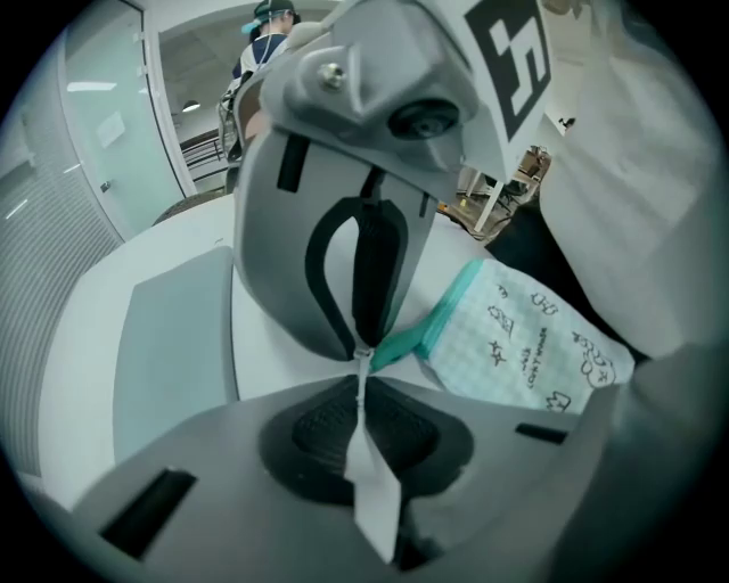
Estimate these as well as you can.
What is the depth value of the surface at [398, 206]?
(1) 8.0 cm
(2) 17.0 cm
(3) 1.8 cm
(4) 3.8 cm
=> (1)
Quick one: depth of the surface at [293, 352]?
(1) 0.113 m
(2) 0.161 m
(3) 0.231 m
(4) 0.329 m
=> (1)
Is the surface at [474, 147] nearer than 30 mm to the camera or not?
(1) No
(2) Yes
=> (1)
